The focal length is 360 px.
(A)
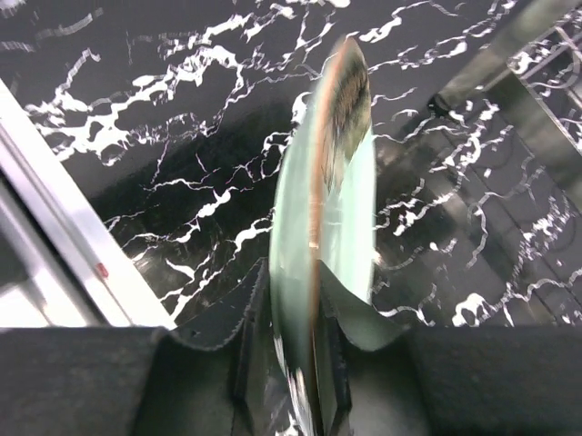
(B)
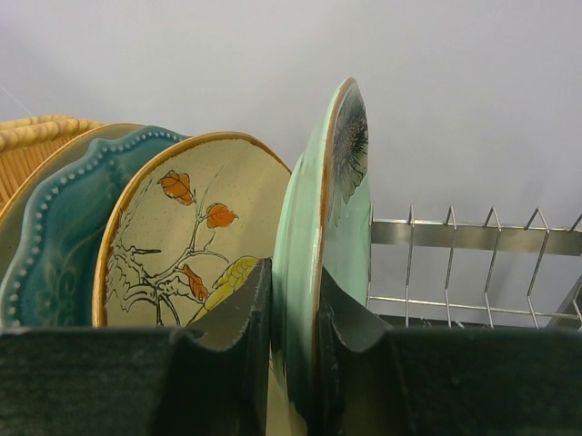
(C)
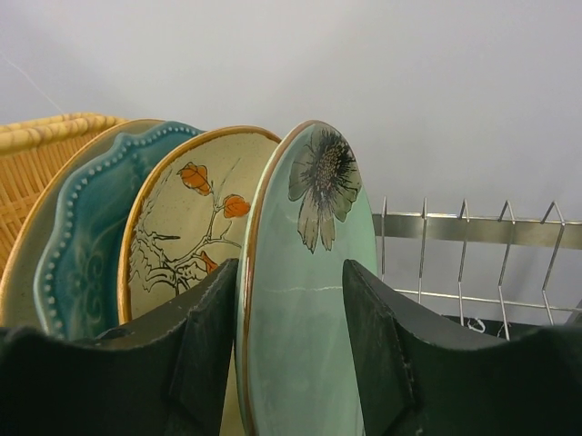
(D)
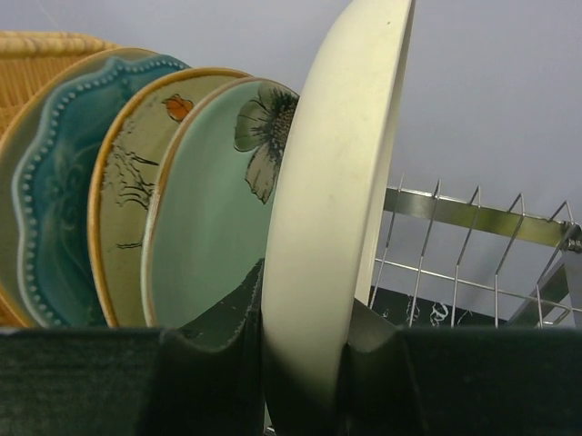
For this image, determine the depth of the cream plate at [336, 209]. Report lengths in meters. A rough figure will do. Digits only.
0.07
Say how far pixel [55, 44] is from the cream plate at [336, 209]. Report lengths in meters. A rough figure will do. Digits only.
0.22
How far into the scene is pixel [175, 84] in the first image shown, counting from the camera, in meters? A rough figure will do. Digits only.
0.28
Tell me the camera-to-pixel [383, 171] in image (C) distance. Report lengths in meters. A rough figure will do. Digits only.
0.44
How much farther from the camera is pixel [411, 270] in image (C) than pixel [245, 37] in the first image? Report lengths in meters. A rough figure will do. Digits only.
0.24
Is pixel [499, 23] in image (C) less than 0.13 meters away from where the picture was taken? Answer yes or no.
No.
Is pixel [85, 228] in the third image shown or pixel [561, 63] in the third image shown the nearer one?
pixel [85, 228] in the third image shown
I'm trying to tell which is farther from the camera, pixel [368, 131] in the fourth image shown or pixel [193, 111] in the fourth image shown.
pixel [193, 111] in the fourth image shown
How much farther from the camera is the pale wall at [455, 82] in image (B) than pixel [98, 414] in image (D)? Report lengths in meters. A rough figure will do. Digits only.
0.32
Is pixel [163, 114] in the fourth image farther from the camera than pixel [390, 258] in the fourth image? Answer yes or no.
No.
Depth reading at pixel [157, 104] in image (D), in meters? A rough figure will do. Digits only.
0.16
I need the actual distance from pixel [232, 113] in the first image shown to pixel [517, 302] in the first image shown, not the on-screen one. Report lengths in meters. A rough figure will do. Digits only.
0.29
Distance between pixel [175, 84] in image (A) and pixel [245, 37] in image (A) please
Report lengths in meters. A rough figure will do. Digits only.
0.08
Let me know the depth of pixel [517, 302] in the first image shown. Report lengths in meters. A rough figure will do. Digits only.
0.30
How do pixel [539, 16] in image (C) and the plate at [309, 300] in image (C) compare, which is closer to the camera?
plate at [309, 300] in image (C)
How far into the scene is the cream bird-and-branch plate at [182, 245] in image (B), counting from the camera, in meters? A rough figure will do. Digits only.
0.17
